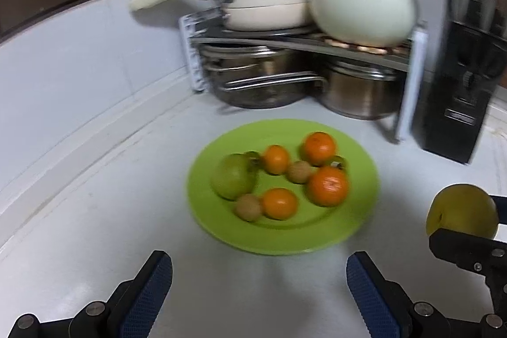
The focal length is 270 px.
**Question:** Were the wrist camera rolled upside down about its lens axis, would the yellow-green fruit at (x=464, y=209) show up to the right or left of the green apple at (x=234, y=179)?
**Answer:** Left

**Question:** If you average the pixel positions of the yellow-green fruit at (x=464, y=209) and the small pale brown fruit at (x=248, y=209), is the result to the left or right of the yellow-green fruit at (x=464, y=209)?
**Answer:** Left

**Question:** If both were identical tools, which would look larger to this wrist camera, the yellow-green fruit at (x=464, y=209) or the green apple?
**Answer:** The yellow-green fruit

